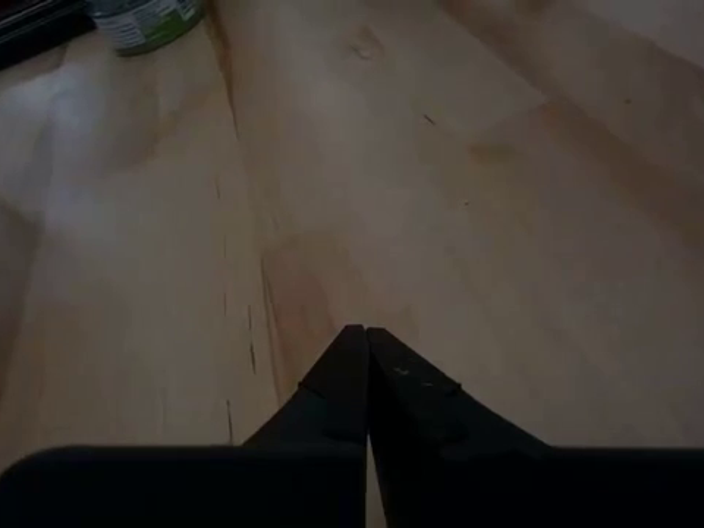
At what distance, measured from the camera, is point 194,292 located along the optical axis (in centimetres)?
18.3

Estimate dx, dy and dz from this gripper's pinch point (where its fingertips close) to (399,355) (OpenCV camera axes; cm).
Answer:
(0.4, -0.3, -2.1)

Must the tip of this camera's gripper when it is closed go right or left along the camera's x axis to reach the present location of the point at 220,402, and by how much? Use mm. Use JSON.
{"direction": "left", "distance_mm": 47}

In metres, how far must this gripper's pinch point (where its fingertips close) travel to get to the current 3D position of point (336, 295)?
0.057

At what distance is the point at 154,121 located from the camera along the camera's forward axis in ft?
0.928

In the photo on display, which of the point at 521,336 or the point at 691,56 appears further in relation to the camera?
the point at 691,56

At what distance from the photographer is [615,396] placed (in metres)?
0.122

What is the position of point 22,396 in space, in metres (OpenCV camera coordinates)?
(-0.124, 0.050, 0.172)

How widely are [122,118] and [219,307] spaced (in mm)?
191

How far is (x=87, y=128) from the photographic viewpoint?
0.302m

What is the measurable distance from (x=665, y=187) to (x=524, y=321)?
6.9 centimetres

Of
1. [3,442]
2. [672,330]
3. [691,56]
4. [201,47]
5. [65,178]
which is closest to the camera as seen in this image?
[672,330]

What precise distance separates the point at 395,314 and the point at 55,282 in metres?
0.160

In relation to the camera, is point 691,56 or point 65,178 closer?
point 691,56

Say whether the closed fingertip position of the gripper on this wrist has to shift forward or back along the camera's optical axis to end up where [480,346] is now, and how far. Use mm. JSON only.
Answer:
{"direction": "forward", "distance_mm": 30}

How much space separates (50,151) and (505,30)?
279mm

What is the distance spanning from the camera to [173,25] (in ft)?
1.160

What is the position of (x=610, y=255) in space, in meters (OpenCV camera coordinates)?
(0.079, -0.002, 0.148)

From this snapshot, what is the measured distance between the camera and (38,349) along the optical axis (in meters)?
0.185

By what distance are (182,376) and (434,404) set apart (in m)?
0.115

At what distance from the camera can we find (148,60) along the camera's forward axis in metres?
0.347

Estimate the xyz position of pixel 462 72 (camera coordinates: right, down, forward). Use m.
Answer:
(0.053, -0.092, 0.230)

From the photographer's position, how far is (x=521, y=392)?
129 millimetres

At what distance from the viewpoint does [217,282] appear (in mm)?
183

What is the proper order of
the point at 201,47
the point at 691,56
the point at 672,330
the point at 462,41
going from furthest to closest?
the point at 201,47 → the point at 462,41 → the point at 691,56 → the point at 672,330

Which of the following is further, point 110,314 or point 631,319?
point 110,314

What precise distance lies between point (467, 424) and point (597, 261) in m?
0.105
